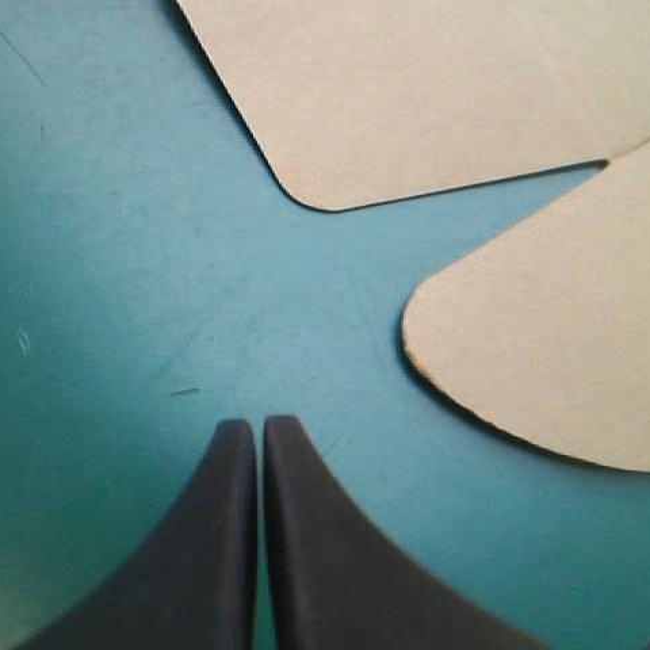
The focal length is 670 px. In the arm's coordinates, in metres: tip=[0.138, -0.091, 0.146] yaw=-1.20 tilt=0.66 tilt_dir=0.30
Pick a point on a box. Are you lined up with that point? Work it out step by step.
Box: pixel (432, 96)
Going straight down, the gripper lands at: (245, 478)
Offset right in the picture ≈ 0.068 m
Offset up in the picture ≈ 0.124 m
Picture right, in the arm's axes = (cos(yaw), sin(yaw)) = (cos(-1.20), sin(-1.20)) = (0.362, -0.932)
Picture up, in the arm's axes = (-sin(yaw), cos(yaw)) = (0.932, 0.362)
Move = offset right * picture right + offset up * picture up = 0.068 * (0.362, -0.932) + 0.124 * (0.932, 0.362) = (0.140, -0.018) m
New position = tip + move = (0.138, -0.091) + (0.140, -0.018) = (0.278, -0.109) m
Distance to move = sqrt(0.140^2 + (-0.018)^2) = 0.141 m
Lined up (within 0.02 m)? 0.141 >= 0.02, so no
